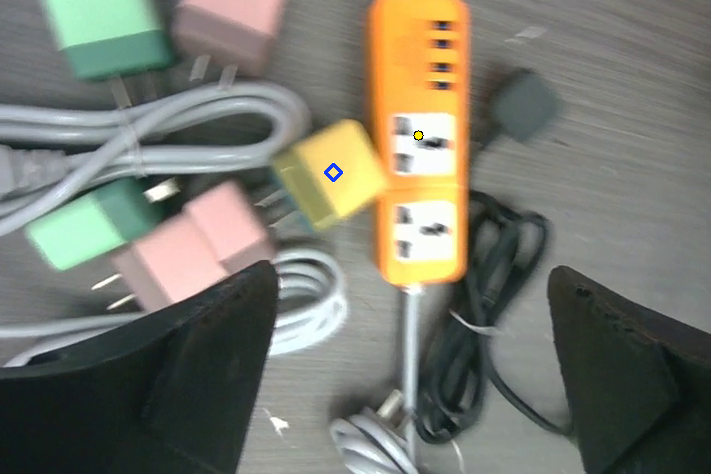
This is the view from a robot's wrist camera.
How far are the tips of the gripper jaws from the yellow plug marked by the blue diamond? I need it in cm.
~10.0 cm
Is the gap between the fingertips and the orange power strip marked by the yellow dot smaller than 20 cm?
Yes
